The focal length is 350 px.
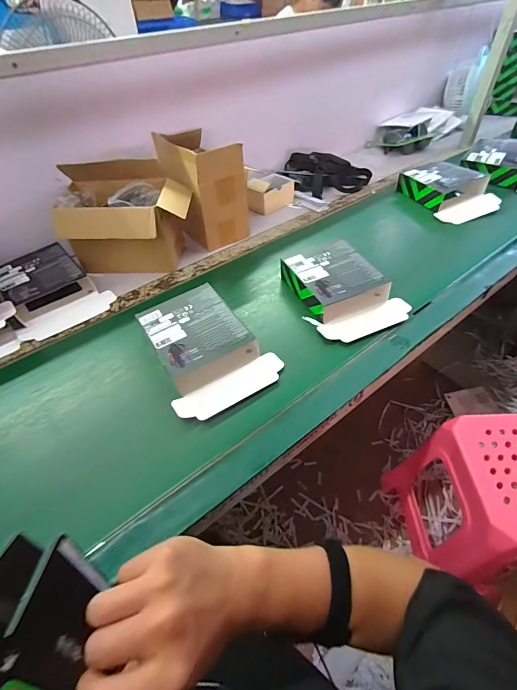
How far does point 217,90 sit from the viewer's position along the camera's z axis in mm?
978

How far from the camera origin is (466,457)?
80.1cm

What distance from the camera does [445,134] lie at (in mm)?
1458

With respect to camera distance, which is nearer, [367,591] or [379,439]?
[367,591]

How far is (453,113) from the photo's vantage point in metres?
1.437

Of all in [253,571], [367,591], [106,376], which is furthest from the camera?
[106,376]

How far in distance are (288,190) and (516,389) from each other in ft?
4.077

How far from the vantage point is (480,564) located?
736 millimetres

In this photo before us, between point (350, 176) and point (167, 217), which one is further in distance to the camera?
point (350, 176)

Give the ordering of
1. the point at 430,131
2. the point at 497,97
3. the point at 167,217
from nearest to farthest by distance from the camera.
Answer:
the point at 167,217
the point at 430,131
the point at 497,97

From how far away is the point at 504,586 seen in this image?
716mm

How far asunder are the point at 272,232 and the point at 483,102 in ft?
3.322

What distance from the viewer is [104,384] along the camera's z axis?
639 millimetres

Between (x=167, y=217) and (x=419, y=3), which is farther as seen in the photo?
(x=419, y=3)

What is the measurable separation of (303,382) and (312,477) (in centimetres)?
79.7

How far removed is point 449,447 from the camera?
84.5 cm

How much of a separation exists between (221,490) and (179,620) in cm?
25.1

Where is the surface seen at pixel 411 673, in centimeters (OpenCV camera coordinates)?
(12.2, 26.2, 28.0)

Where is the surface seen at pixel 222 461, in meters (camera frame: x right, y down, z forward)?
(-0.052, 0.170, 0.509)

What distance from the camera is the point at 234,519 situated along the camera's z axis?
1.177m

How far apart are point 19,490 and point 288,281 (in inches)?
24.24

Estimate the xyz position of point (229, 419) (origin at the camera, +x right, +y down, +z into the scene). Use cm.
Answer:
(-4.6, 11.8, 55.8)

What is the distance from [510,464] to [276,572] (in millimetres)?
750
